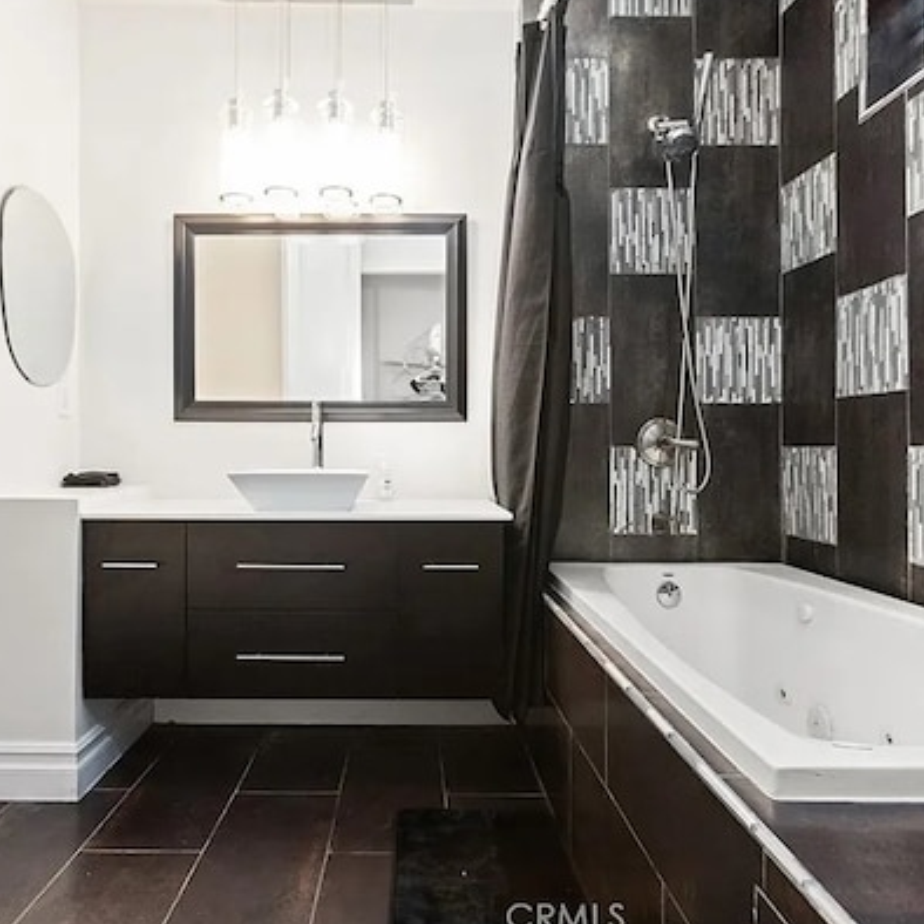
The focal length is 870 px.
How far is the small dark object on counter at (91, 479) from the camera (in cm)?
276.4
